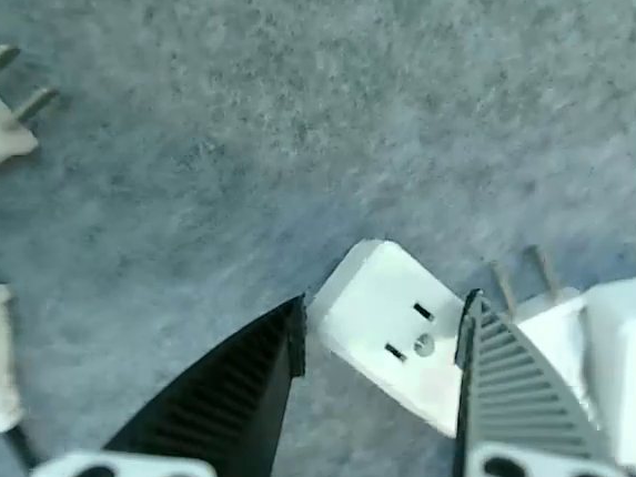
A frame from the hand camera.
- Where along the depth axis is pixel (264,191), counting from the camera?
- 148 mm
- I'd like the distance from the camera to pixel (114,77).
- 147 mm
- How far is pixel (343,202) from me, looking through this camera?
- 148 mm
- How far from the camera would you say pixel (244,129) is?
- 147 mm
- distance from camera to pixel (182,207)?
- 150 mm
